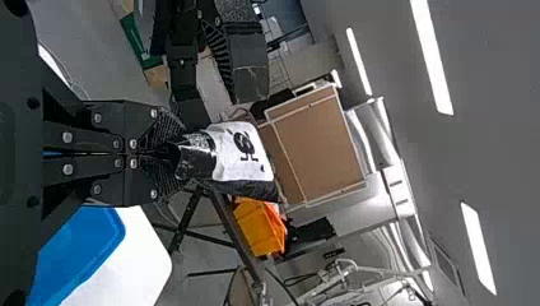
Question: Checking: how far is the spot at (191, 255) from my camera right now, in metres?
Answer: 2.321m

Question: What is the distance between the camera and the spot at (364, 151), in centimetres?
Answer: 384.6cm

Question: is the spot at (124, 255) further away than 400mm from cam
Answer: yes

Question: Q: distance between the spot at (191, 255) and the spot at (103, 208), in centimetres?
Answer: 203.7cm

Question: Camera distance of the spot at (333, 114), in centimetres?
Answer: 342.4cm

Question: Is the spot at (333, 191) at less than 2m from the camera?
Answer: no

